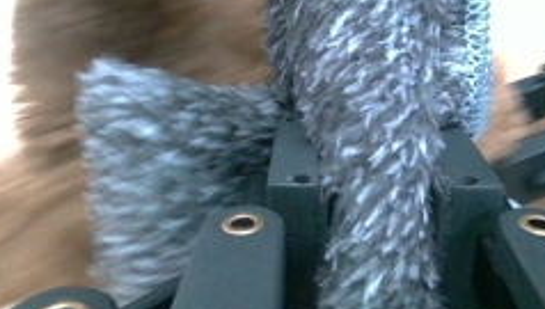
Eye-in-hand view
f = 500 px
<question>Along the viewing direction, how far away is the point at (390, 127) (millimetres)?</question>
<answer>84 mm</answer>
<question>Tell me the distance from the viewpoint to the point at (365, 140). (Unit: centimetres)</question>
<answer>8.5 cm</answer>
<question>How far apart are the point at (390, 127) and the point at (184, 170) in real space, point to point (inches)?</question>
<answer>2.0 in</answer>
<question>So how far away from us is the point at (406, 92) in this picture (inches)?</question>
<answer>3.4 in</answer>
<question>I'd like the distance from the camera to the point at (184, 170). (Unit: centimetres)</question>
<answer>11.4 cm</answer>
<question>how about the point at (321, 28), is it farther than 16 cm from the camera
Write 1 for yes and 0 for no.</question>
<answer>0</answer>
